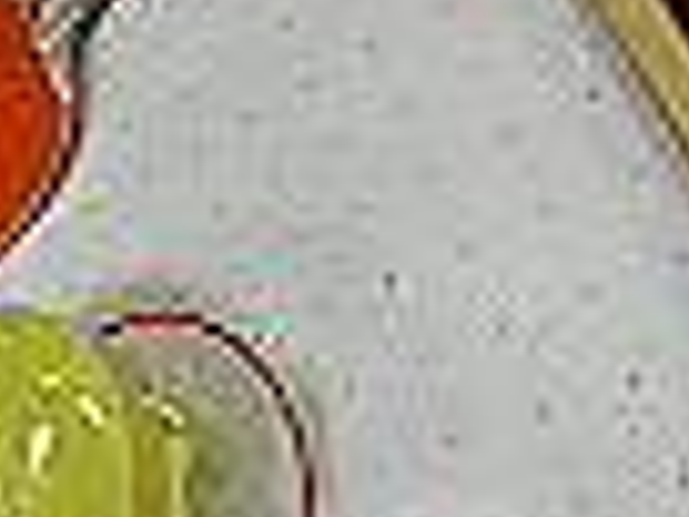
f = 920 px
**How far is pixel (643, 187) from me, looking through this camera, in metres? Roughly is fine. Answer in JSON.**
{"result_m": 0.27}

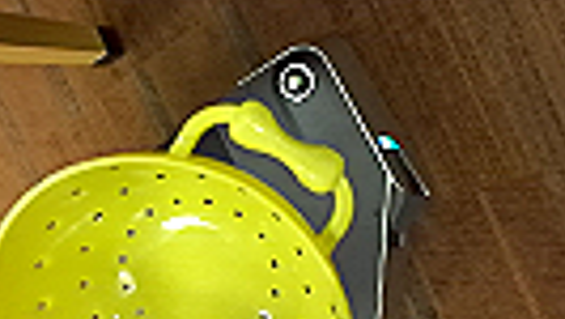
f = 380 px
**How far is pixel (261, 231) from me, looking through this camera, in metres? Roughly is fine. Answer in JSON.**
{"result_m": 0.15}

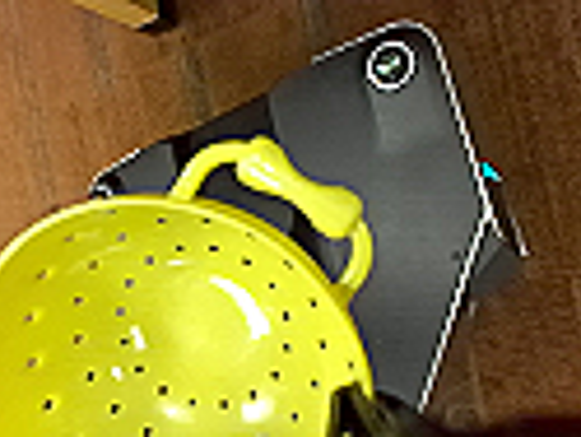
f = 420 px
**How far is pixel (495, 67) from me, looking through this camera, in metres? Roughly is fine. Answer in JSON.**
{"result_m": 0.68}

